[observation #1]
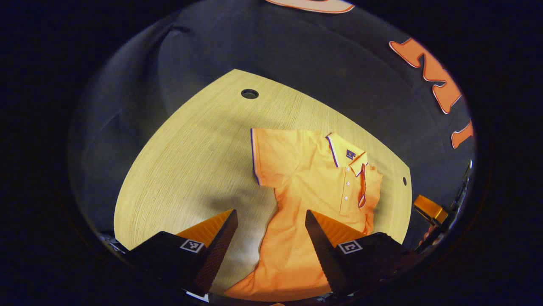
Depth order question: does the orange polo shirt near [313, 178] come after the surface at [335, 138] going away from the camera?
No
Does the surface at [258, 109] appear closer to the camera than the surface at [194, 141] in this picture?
No
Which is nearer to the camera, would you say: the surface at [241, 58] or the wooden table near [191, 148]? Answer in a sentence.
In this photo, of the surface at [241, 58] and the wooden table near [191, 148], the one closer to the camera is the wooden table near [191, 148].
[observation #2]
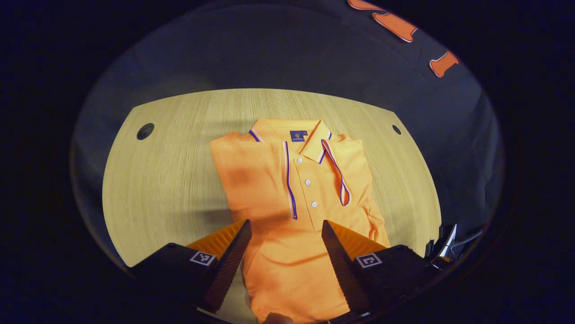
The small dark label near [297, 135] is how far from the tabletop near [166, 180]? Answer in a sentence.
The distance separating the tabletop near [166, 180] and the small dark label near [297, 135] is roughly 286 millimeters.
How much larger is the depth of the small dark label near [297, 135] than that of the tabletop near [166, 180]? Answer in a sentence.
The depth gap between the tabletop near [166, 180] and the farther small dark label near [297, 135] is 115 millimeters.
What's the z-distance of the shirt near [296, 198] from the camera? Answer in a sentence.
The camera sees the shirt near [296, 198] at a depth of 234 millimeters.
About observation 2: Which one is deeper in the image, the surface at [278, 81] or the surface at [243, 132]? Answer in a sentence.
Of the surface at [243, 132] and the surface at [278, 81], the more remote from the camera is the surface at [278, 81].
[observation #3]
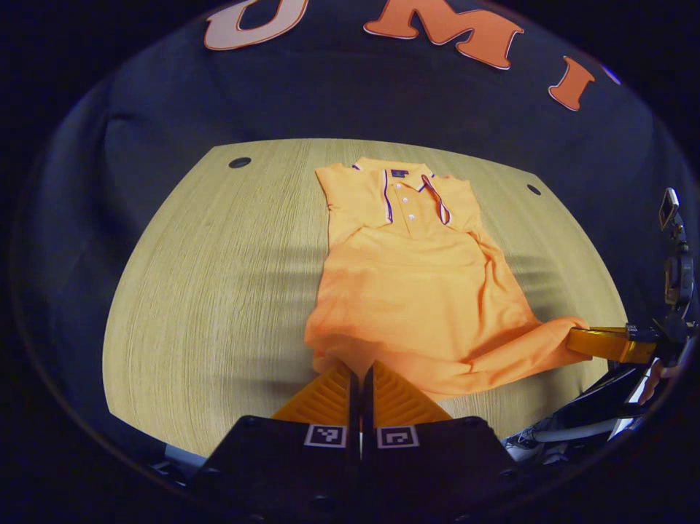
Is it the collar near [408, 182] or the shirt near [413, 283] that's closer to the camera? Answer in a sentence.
Weighing the collar near [408, 182] against the shirt near [413, 283] for camera distance, the nearer is the shirt.
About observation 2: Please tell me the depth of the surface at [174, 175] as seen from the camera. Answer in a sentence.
Relative to the camera, the surface at [174, 175] sits at a depth of 199 millimeters.
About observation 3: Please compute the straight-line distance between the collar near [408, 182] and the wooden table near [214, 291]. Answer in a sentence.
The direct distance between the collar near [408, 182] and the wooden table near [214, 291] works out to 416 millimeters.
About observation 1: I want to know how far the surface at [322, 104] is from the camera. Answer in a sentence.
Measured from the camera, the surface at [322, 104] is 475 millimeters away.
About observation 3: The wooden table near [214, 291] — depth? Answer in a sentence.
Measured from the camera, the wooden table near [214, 291] is 267 millimeters away.
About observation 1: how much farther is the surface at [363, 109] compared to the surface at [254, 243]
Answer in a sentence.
From the viewpoint, the surface at [363, 109] is farther than the surface at [254, 243] by approximately 204 millimeters.
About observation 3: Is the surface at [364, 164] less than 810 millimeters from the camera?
Yes
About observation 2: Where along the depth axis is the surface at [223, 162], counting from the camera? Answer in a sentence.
In camera coordinates, the surface at [223, 162] has a depth of 234 millimeters.
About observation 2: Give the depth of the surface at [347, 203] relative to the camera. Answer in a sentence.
Along the camera's viewing axis, the surface at [347, 203] is 245 millimeters out.
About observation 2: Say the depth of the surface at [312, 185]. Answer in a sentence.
The camera is separated from the surface at [312, 185] by 253 millimeters.
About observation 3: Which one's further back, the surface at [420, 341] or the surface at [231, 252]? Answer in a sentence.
Measured from the camera, the farther of the surface at [420, 341] and the surface at [231, 252] is the surface at [231, 252].
